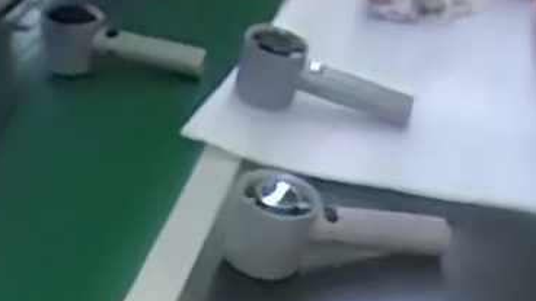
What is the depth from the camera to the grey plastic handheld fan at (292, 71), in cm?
76.7
